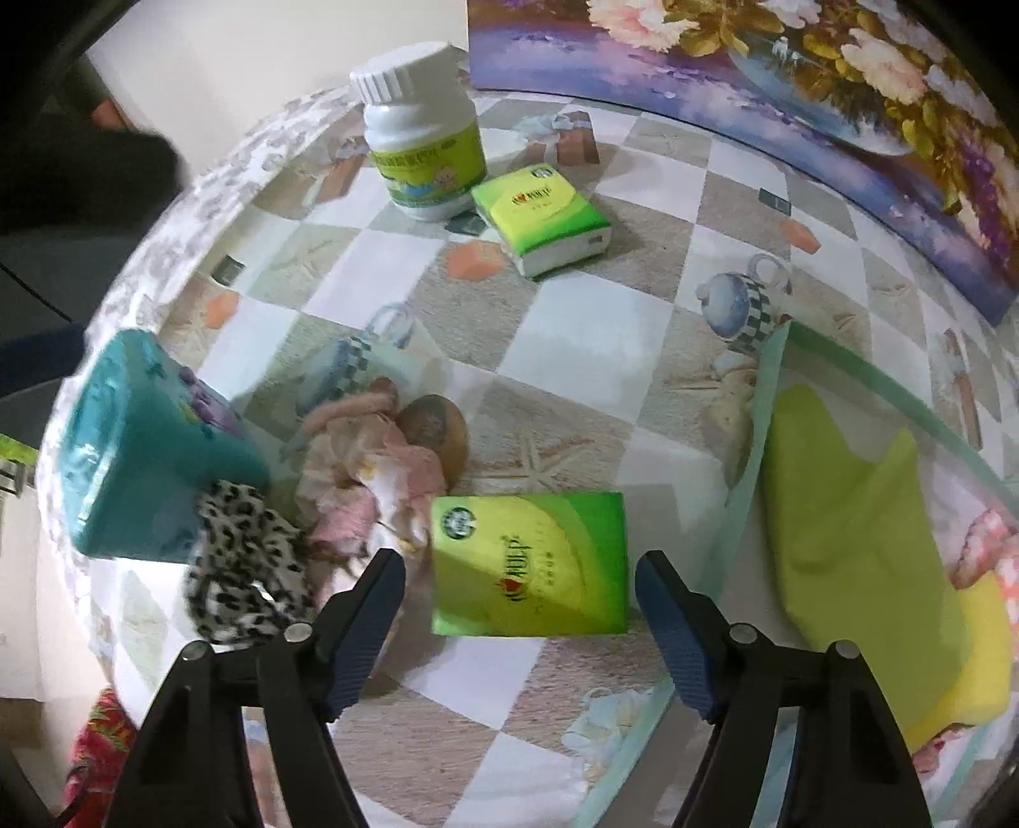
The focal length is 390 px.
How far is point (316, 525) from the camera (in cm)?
13.5
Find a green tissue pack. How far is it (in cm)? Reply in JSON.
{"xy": [521, 564], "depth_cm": 11.8}
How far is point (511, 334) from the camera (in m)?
0.17
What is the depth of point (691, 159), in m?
0.20
